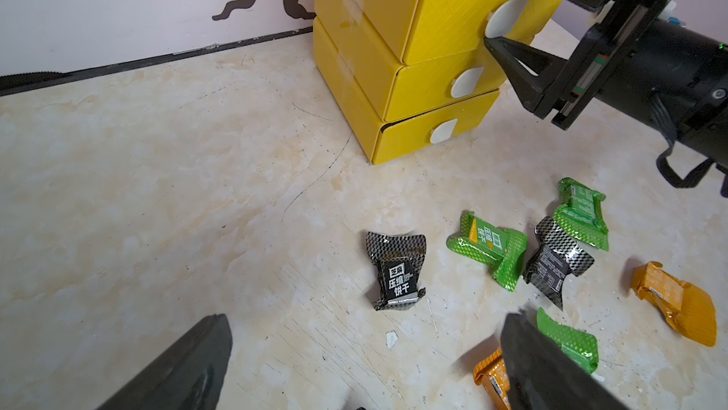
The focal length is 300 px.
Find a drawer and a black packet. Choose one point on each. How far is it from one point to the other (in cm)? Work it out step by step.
Drawer: at (389, 140), depth ≈ 34.1 cm
Black packet: at (397, 254), depth ≈ 31.8 cm
Gap in the image plane ≈ 11.7 cm
Depth gap = 34.1 - 31.8 = 2.3 cm
Distance = √(gap in the image plane² + depth gap²) = √(11.7² + 2.3²) = 11.9 cm
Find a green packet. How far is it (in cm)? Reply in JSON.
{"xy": [494, 246], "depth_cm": 33.0}
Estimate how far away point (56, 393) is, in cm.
22.6
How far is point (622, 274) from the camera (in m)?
0.36
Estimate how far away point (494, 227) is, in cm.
34.6
